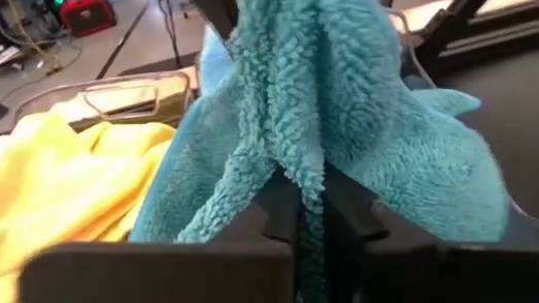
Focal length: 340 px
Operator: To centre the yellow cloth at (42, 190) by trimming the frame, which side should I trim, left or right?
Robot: right
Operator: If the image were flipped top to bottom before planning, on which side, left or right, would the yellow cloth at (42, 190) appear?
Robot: left
